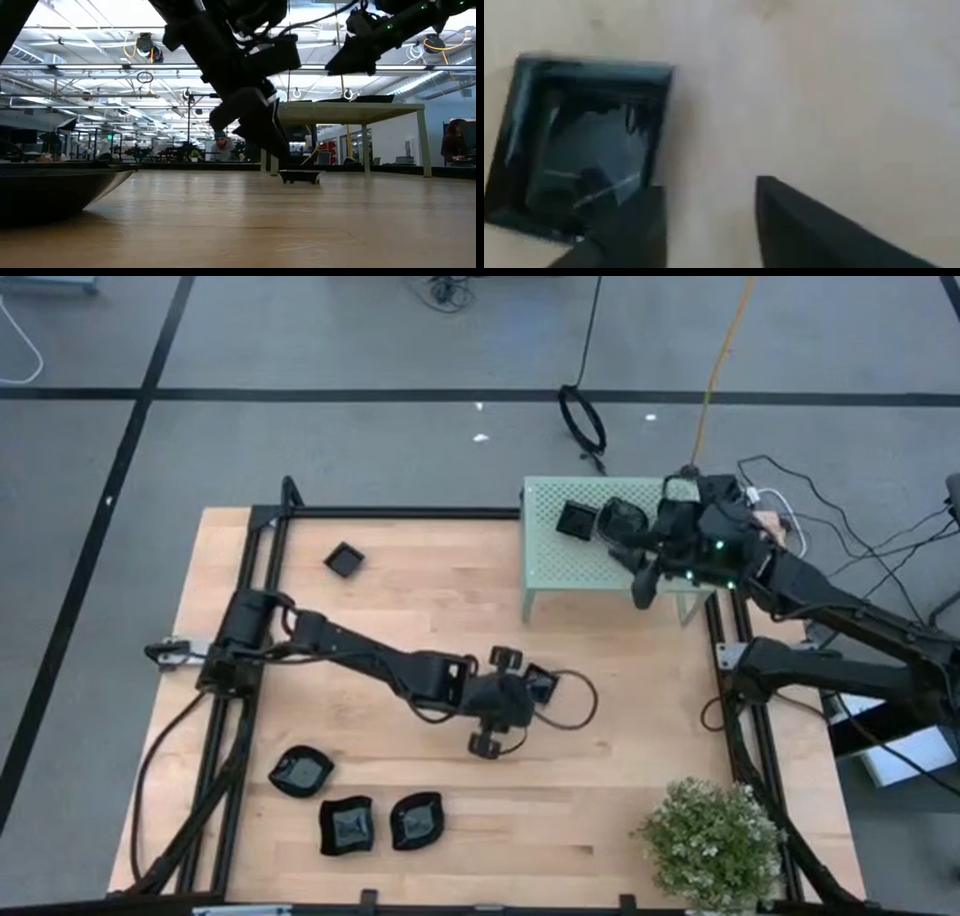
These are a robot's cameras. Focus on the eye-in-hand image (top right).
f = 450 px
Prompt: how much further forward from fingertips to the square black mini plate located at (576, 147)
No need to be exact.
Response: about 0.05 meters

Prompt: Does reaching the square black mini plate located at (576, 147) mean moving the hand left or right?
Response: left

